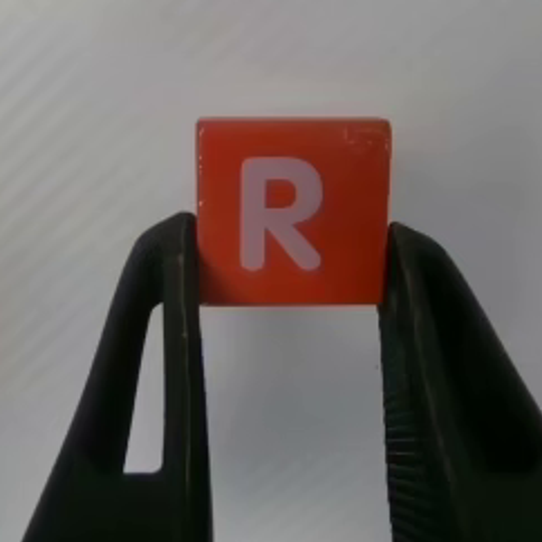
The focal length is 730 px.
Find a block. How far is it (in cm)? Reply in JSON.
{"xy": [292, 173], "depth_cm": 10.9}
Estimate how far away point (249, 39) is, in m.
0.158
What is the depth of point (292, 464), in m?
0.187
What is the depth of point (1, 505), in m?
0.188
